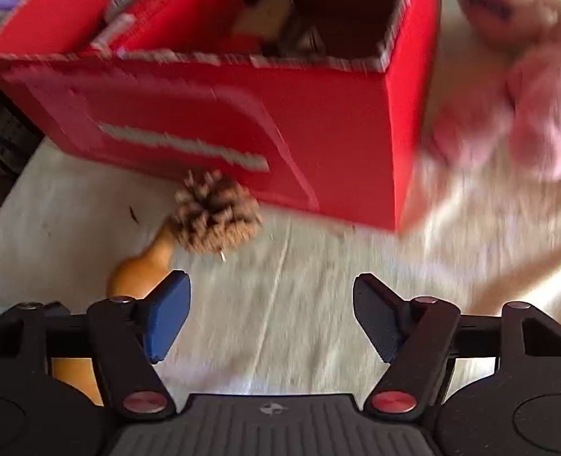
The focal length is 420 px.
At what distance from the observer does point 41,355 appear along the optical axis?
0.067 metres

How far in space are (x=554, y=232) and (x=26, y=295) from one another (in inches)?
14.01

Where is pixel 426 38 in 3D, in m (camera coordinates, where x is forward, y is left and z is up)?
(0.199, -0.078, 0.098)

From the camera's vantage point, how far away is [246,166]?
0.213 m

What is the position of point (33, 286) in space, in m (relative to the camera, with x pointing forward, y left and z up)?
(0.280, 0.185, -0.049)

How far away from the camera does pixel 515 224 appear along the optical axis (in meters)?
0.213

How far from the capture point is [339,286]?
22.7 cm

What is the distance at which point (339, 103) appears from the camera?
0.143m

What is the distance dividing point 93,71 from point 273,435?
17.9 centimetres

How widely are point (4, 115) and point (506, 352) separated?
142.6 centimetres

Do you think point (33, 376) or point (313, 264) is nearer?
point (33, 376)

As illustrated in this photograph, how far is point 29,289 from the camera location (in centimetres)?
28.0

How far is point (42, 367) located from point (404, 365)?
64 mm

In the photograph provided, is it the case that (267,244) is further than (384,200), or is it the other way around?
(267,244)

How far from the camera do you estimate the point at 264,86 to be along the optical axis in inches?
5.80

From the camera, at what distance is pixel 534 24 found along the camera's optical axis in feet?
0.726

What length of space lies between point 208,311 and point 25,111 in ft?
0.653

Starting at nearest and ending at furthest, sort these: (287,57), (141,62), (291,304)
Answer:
(141,62) < (291,304) < (287,57)

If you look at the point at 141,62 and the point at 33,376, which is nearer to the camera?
the point at 33,376

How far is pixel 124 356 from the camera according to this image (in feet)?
0.232

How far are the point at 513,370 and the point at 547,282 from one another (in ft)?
0.542

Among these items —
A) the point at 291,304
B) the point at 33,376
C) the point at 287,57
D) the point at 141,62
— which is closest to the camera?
the point at 33,376

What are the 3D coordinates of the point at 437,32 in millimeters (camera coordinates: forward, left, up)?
(258, -110, 132)
